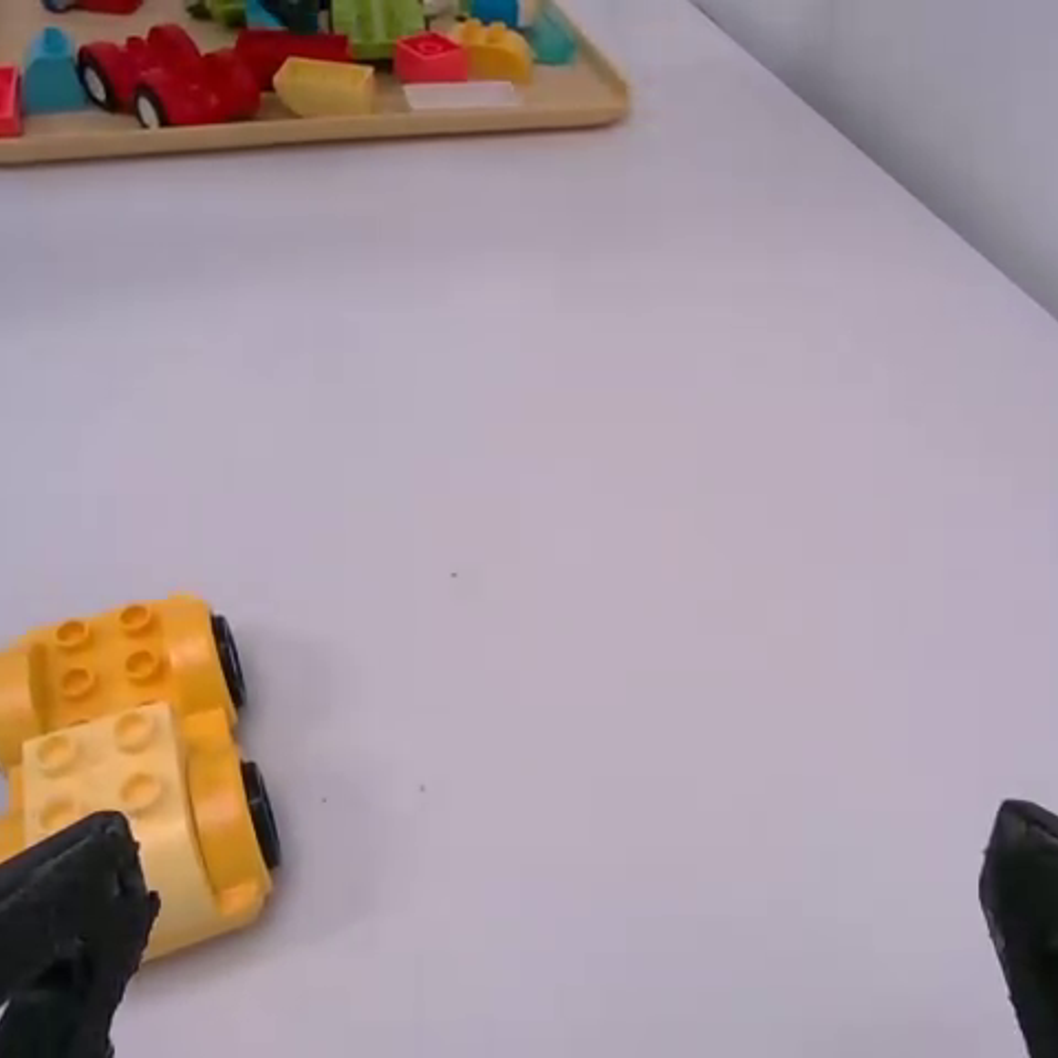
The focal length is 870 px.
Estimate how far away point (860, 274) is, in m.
0.43
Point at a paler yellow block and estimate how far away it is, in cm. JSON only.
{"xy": [82, 728], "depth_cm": 19.7}
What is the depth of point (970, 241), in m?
0.49
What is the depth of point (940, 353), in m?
0.39
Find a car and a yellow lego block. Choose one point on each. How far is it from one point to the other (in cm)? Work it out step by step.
Car: pixel (155, 78), depth ≈ 43.9 cm
Yellow lego block: pixel (314, 87), depth ≈ 46.5 cm
Difference in the image plane ≈ 7.5 cm
Depth difference = 46.5 − 43.9 = 2.6 cm
Total distance = √(difference in the image plane² + depth difference²) = √(7.5² + 2.6²) = 7.9 cm
